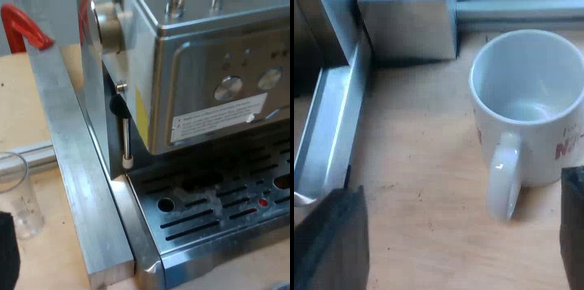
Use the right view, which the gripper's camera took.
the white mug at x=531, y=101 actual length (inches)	4.8
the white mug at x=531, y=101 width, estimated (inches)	2.9
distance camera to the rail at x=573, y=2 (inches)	18.1
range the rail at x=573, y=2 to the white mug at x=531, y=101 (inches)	4.5
